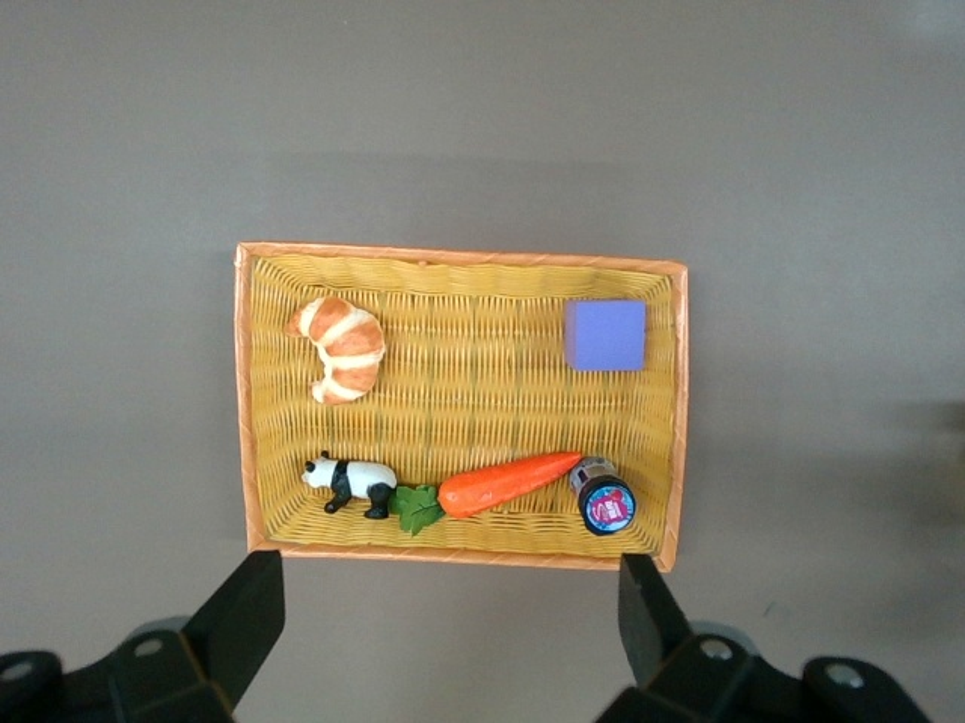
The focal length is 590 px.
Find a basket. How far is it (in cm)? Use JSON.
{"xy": [477, 390], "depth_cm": 58.0}
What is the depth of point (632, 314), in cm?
50.9
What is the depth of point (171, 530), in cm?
59.6
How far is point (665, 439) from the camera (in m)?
0.54
